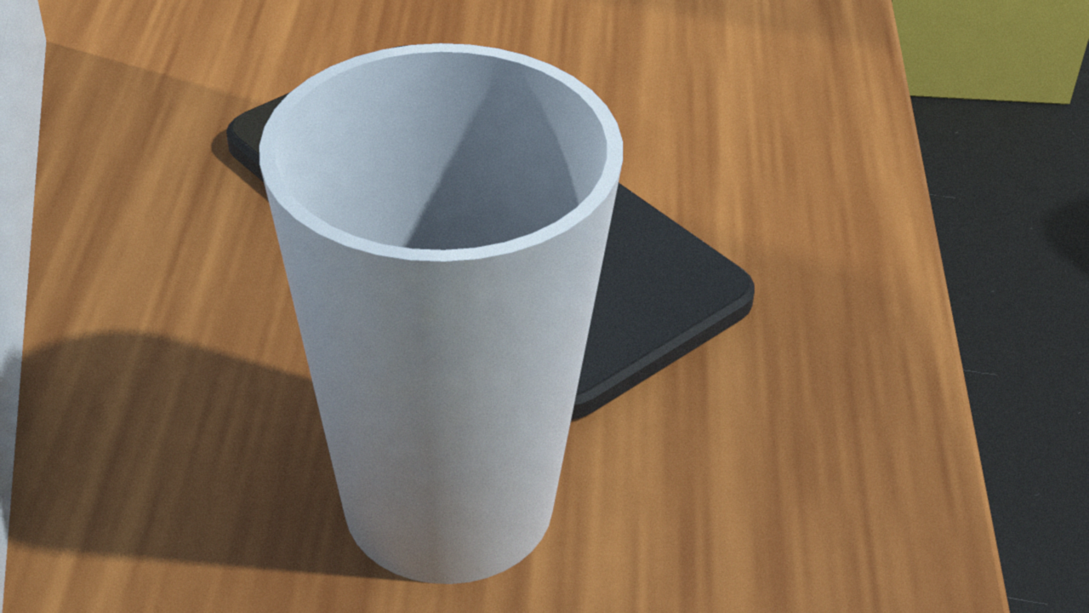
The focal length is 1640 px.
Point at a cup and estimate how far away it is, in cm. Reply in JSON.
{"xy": [451, 329], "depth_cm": 30.0}
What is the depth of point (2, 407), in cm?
38.0
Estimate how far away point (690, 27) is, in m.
0.53
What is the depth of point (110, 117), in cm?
48.9
